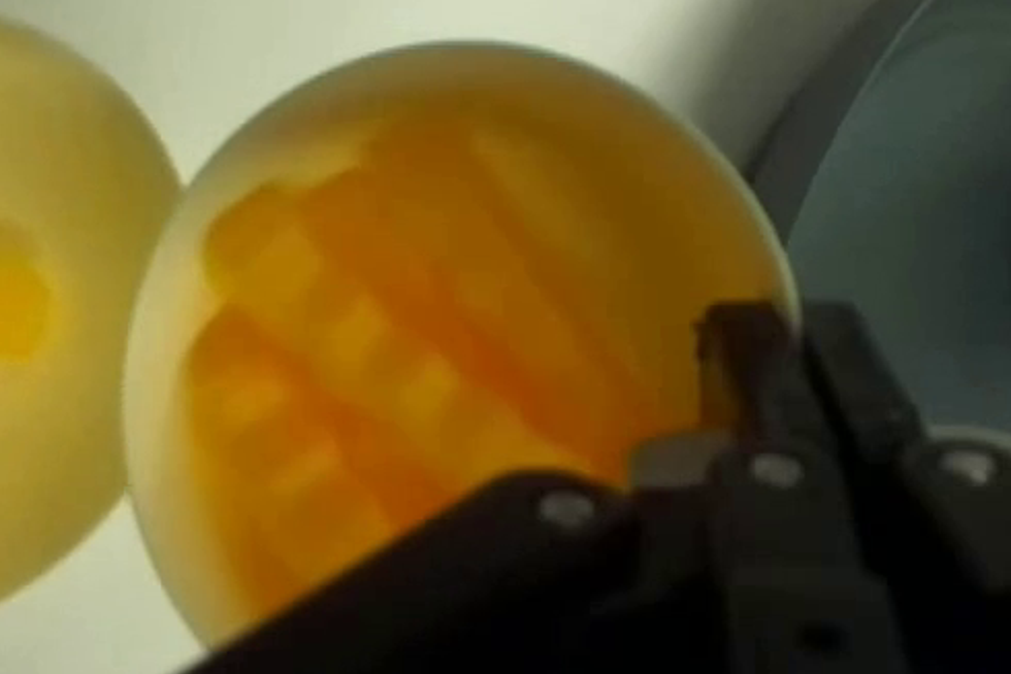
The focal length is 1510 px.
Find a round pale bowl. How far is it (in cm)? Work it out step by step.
Pixel: (467, 182)
Edge pixels: (125, 417), (733, 173)
Size in pixels = √((733 − 125)² + (417 − 173)²) = 655 px
True size ≈ 7.3 cm
Depth = focal length × true size / size in pixels = 1510 × 7.3 / 655 = 16.8 cm
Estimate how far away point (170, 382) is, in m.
0.167
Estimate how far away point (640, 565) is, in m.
0.123
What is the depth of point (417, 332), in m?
0.161
